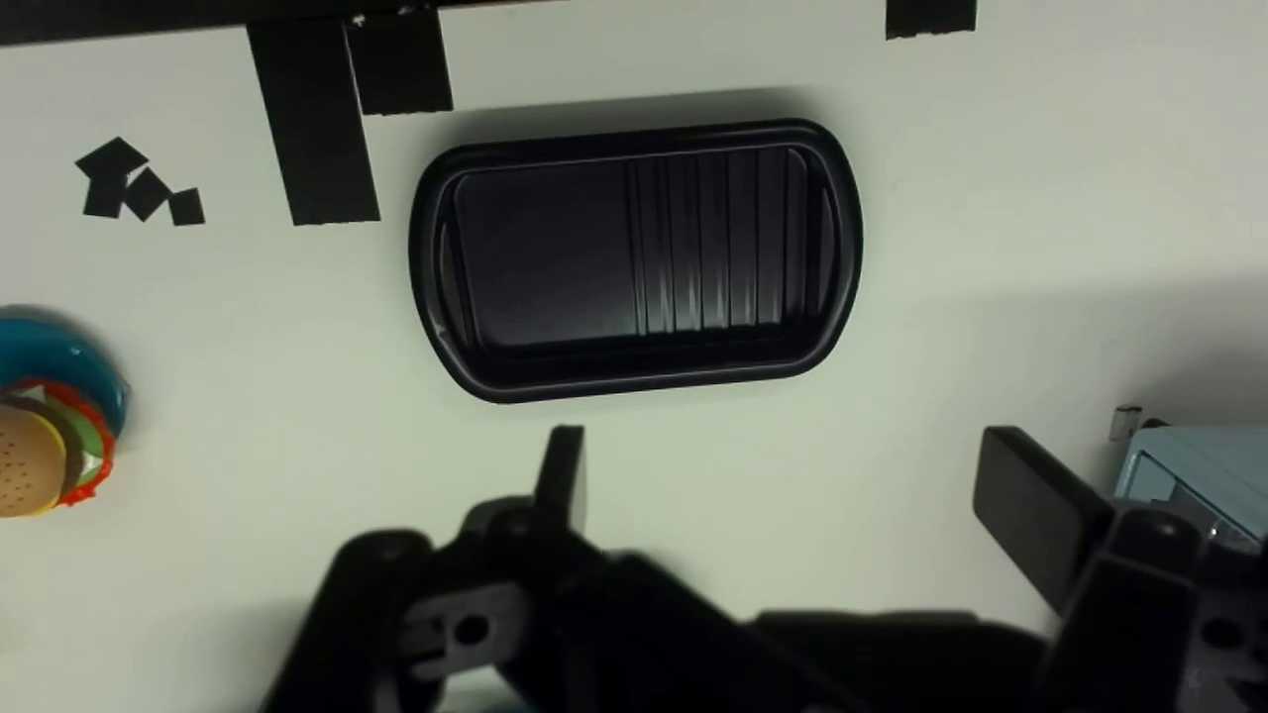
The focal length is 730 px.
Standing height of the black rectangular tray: 2.9cm.
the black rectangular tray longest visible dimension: 25.8cm.
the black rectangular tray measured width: 15.2cm.
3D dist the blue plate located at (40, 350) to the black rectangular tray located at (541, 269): 30.1cm.
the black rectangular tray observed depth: 44.1cm.
